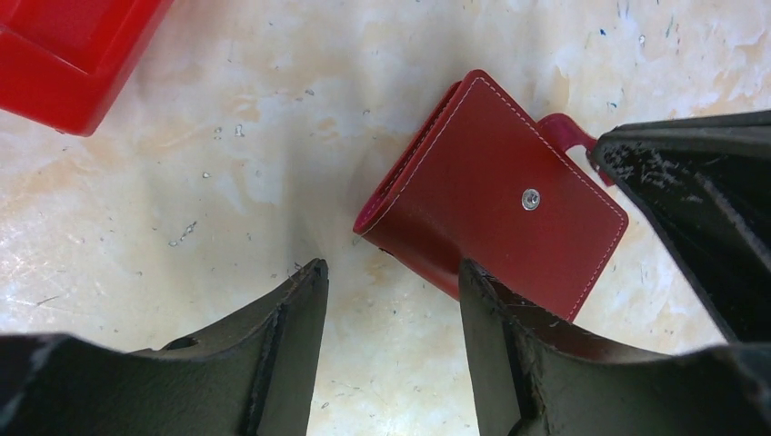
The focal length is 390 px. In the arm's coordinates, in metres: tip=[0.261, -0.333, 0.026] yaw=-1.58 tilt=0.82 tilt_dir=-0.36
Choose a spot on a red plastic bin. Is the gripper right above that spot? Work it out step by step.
Red plastic bin: pixel (73, 41)
Going straight down, the gripper lands at: (380, 261)
Error right in the image: about -0.087 m
Error up in the image: about 0.065 m
Image right, in the arm's axes = (cos(yaw), sin(yaw)) = (cos(-1.58), sin(-1.58)) = (-0.009, -1.000)
Image up, in the arm's axes = (-sin(yaw), cos(yaw)) = (1.000, -0.009)
Move = error right * image right + error up * image up = -0.087 * (-0.009, -1.000) + 0.065 * (1.000, -0.009) = (0.066, 0.086) m
Goal = tip + move = (0.261, -0.333) + (0.066, 0.086) = (0.327, -0.247) m
Length of the move = sqrt(0.066^2 + 0.086^2) = 0.108 m
Lined up (within 0.02 m)? 0.108 >= 0.02, so no
